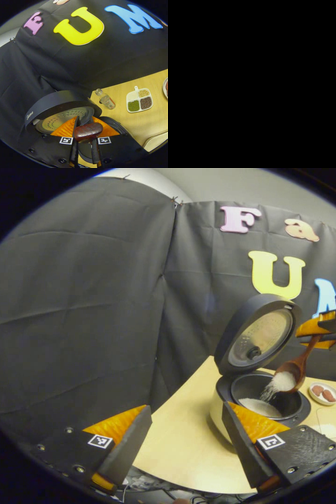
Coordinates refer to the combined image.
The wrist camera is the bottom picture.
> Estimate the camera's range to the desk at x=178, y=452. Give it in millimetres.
288
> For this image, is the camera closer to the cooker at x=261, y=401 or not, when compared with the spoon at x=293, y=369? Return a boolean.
False
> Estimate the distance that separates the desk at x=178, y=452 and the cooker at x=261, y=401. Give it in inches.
13.9
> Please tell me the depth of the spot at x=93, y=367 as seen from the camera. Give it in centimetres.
70.0
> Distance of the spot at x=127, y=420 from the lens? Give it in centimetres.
10.5
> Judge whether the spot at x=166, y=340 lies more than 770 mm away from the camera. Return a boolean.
True
